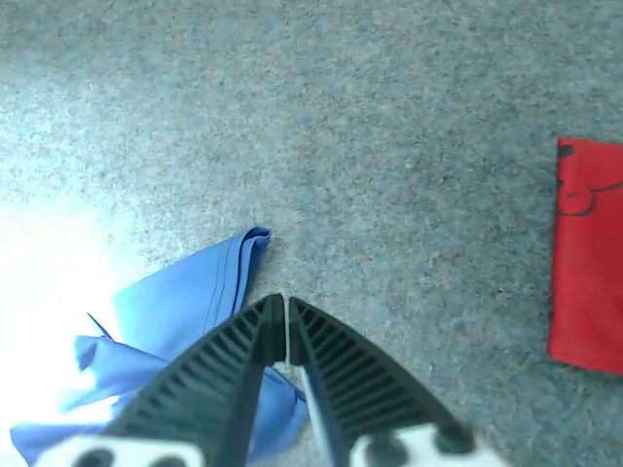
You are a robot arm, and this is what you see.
Query: What's the camera depth reading for the point at column 159, row 199, in millimeters? Digits only.
Result: 352
Query: Locate the crumpled blue shirt with one point.
Result: column 186, row 306
Query: Please report the distance between the lens and the point at column 545, row 387. In millimeters, please. Digits only.
Result: 284
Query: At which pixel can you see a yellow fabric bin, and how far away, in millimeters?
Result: no yellow fabric bin in this image
